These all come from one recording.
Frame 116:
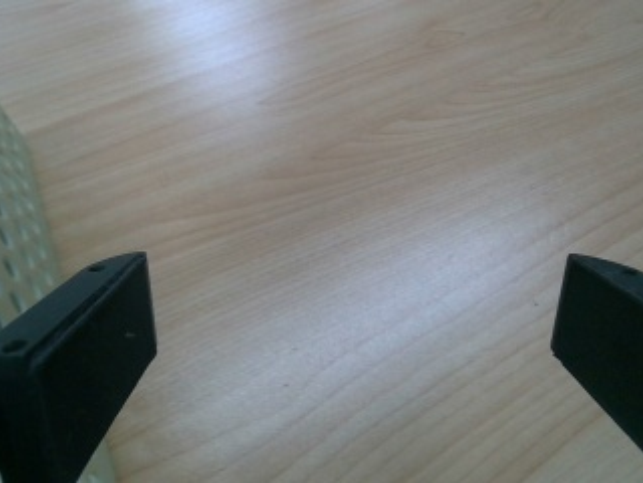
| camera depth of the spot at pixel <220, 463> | 17 centimeters. |
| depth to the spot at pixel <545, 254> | 22 centimeters. |
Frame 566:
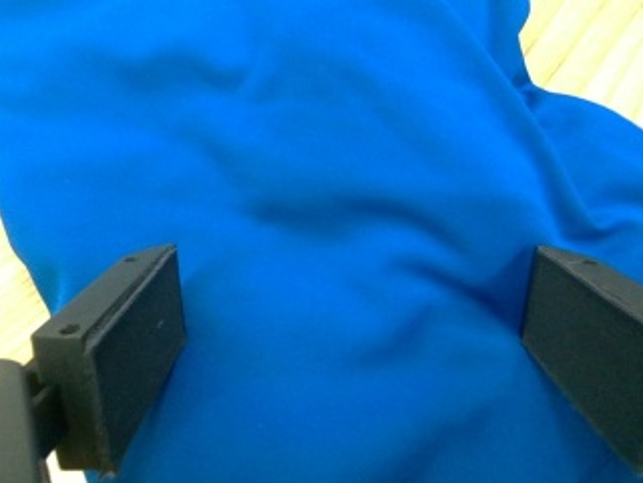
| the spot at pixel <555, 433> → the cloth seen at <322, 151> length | 8 centimeters. |
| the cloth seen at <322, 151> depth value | 11 centimeters. |
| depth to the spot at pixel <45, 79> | 12 centimeters. |
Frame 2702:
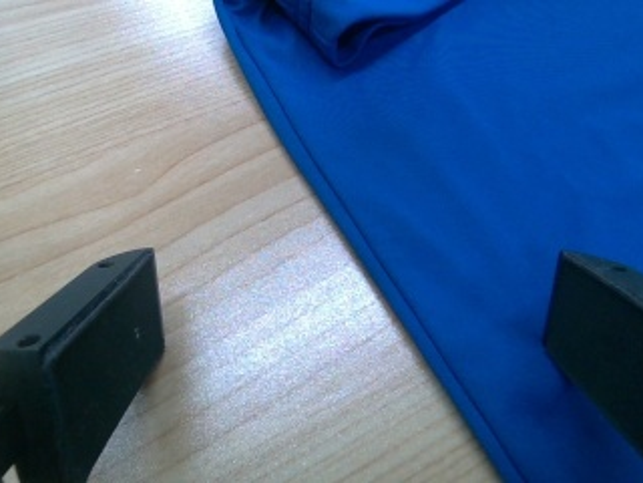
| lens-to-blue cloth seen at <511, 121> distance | 13 centimeters. |
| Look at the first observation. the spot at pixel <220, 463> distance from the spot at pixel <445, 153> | 19 centimeters. |
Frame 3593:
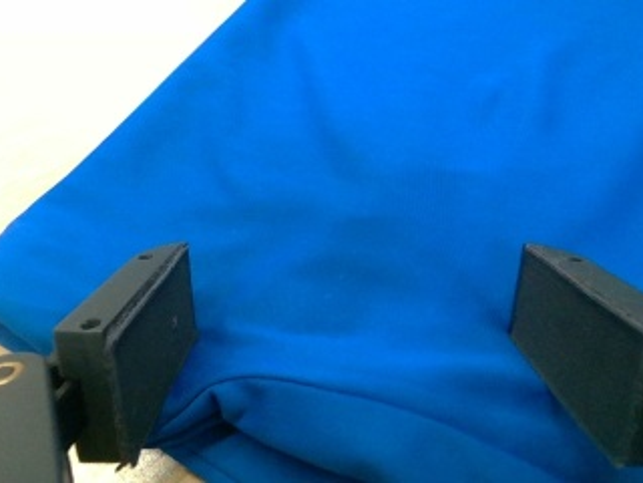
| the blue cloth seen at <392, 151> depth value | 12 centimeters. |
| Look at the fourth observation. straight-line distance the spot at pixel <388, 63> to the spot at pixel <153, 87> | 8 centimeters. |
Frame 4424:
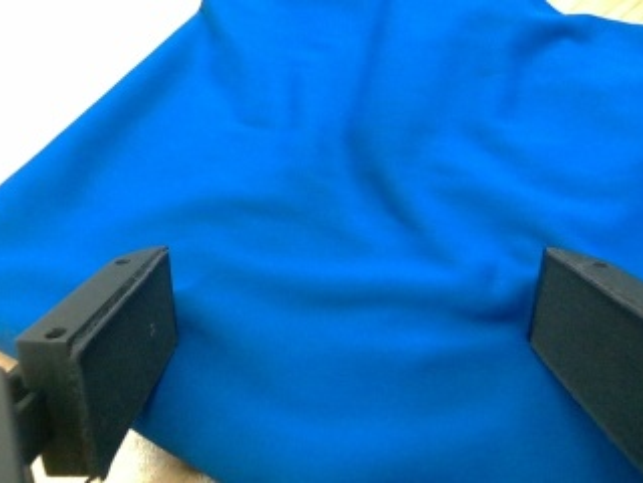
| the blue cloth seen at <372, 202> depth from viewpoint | 11 centimeters. |
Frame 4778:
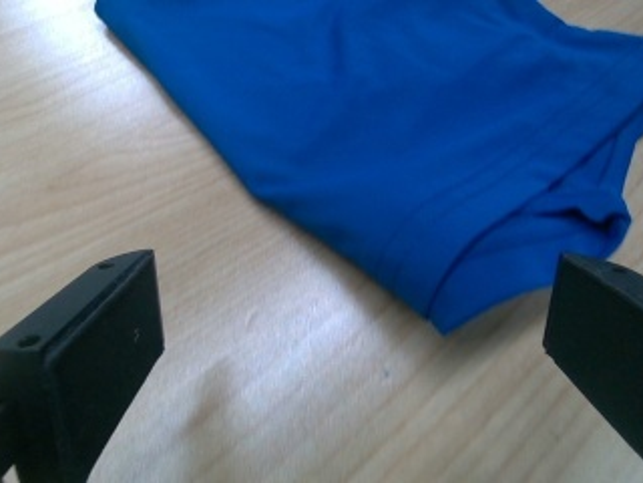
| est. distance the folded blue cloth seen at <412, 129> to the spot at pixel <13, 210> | 15 centimeters. |
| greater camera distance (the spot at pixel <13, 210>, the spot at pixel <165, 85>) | The spot at pixel <165, 85>. |
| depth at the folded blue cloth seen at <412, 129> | 17 centimeters. |
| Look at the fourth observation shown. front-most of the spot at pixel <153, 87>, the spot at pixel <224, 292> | The spot at pixel <224, 292>. |
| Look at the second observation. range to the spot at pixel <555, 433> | 8 centimeters. |
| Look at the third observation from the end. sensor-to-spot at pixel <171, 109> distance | 13 centimeters. |
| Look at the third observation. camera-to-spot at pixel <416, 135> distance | 13 centimeters. |
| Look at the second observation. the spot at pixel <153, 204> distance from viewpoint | 10 centimeters. |
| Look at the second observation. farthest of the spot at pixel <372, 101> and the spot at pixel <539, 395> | The spot at pixel <372, 101>. |
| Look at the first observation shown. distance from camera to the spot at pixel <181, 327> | 20 centimeters. |
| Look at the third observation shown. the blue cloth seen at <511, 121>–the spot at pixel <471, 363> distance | 7 centimeters. |
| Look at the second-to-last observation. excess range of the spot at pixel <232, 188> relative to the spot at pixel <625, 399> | 4 centimeters. |
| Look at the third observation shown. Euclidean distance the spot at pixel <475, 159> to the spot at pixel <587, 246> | 4 centimeters. |
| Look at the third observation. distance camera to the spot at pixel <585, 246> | 10 centimeters. |
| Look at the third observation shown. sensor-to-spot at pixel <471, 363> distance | 10 centimeters. |
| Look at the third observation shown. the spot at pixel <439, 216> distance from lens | 11 centimeters. |
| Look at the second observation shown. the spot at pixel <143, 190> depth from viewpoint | 10 centimeters. |
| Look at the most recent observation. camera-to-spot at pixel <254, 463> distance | 12 centimeters. |
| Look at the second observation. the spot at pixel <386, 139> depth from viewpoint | 11 centimeters. |
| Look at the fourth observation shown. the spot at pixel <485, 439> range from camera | 8 centimeters. |
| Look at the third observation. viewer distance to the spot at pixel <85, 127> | 13 centimeters. |
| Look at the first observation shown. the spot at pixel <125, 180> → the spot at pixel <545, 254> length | 22 centimeters. |
